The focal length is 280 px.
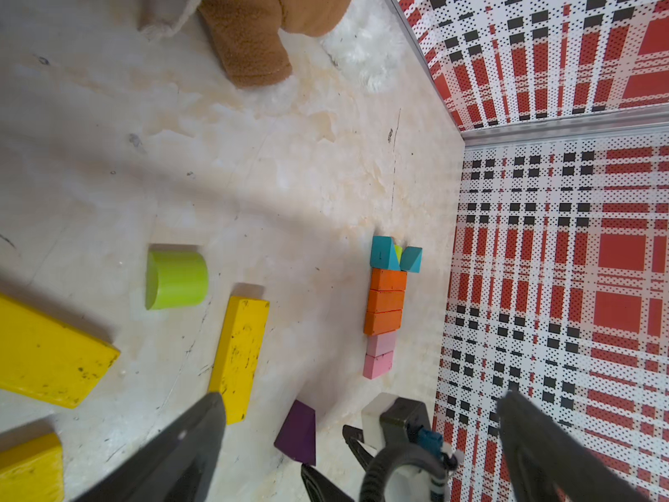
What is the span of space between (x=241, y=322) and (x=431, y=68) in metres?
0.554

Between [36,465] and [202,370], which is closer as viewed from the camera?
[36,465]

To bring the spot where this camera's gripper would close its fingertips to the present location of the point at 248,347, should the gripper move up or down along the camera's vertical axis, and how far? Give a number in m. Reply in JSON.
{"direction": "down", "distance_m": 0.021}

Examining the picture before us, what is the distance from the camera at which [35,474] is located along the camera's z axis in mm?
147

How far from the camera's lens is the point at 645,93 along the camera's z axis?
1.531 feet

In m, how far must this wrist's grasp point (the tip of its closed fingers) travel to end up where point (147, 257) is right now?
0.159

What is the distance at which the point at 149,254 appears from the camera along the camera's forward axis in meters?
0.185

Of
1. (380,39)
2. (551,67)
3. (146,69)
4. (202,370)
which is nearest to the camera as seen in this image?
(146,69)

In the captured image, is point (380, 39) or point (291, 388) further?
point (291, 388)

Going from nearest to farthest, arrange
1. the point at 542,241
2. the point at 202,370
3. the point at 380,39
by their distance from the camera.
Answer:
the point at 202,370
the point at 380,39
the point at 542,241

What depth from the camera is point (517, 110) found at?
1.939 feet

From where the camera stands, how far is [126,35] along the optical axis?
0.167 metres

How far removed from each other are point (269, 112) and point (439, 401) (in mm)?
738

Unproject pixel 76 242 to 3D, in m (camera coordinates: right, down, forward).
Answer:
(-0.133, -0.004, 0.160)

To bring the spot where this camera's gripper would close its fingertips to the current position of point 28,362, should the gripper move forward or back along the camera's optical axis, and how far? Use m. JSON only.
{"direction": "forward", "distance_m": 0.045}

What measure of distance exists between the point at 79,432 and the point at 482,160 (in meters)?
0.816

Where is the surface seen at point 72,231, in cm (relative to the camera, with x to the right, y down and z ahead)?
(-13.4, -0.9, 15.9)

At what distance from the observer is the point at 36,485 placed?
0.148 m

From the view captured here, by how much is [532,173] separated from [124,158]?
2.496ft

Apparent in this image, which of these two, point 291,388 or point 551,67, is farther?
point 551,67

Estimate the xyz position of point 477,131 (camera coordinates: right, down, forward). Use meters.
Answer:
(0.369, -0.287, 0.688)

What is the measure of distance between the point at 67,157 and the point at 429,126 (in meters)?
0.497

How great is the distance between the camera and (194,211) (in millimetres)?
203

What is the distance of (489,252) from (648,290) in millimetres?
292

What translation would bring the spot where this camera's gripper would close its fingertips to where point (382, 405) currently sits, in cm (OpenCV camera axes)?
(3.1, 6.9, 13.3)

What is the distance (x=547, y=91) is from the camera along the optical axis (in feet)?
1.709

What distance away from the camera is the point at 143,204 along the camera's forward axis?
0.593 ft
